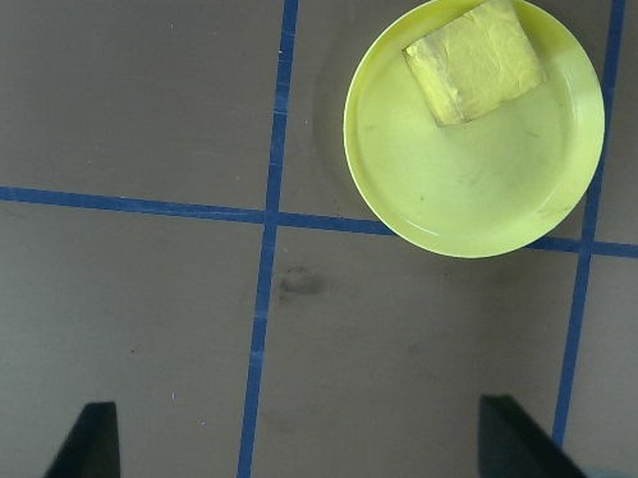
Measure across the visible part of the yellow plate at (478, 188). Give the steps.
Physical size ≈ 18.6 cm
Edges: (344, 124), (604, 124)
Size in the image = 604 - 344 = 260 px
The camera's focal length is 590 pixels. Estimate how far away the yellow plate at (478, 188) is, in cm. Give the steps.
Distance from the camera = focal length * physical size / size in the image = 590 * 18.6 / 260 = 42.2 cm
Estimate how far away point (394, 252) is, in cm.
44.3
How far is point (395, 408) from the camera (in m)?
0.454
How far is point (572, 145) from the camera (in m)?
0.433
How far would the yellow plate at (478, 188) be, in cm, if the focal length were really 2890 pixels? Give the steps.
Distance from the camera = focal length * physical size / size in the image = 2890 * 18.6 / 260 = 206.7 cm
